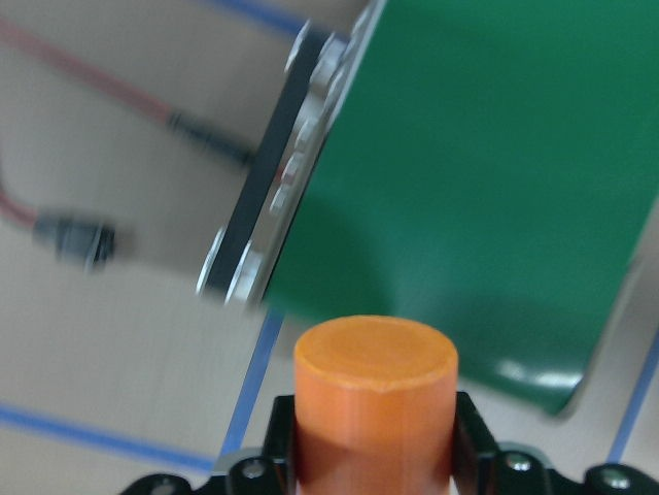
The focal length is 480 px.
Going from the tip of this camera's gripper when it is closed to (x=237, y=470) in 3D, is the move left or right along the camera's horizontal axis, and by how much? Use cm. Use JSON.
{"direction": "left", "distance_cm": 3.4}

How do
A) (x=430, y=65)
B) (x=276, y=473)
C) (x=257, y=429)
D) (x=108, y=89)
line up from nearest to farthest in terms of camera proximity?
(x=276, y=473) → (x=430, y=65) → (x=108, y=89) → (x=257, y=429)

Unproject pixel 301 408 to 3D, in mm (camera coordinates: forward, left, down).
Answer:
(128, 8, 43)

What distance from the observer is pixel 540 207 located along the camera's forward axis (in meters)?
0.207

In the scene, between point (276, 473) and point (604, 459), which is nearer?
point (276, 473)

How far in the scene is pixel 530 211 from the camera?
0.207 metres

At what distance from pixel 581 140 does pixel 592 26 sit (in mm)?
48

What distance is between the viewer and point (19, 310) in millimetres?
256

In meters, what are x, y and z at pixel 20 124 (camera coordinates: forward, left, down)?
(0.247, 0.162, -0.065)

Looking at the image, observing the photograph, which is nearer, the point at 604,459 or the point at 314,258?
the point at 314,258

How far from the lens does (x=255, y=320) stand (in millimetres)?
272

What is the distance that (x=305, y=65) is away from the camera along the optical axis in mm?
218

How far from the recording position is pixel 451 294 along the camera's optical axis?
0.207m

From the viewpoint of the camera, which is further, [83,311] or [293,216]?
[83,311]

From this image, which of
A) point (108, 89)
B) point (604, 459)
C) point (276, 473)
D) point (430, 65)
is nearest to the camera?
point (276, 473)

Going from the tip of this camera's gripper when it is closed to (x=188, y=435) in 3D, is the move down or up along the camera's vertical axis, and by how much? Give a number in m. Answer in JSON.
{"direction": "down", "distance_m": 0.049}

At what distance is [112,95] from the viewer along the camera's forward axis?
0.251 m

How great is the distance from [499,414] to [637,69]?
0.204 meters

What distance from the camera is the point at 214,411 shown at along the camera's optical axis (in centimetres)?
27.5

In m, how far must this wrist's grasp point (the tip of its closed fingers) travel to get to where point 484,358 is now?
0.076

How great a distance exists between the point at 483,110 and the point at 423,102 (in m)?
0.026

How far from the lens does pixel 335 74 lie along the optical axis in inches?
8.64

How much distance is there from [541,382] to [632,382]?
0.137 m

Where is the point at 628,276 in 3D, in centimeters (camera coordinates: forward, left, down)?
(21.4, -13.3, 1.2)

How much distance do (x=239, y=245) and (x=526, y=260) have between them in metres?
0.124

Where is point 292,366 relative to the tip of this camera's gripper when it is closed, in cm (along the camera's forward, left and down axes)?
(11.2, 3.5, 0.9)

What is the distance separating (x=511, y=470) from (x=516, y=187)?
0.434 feet
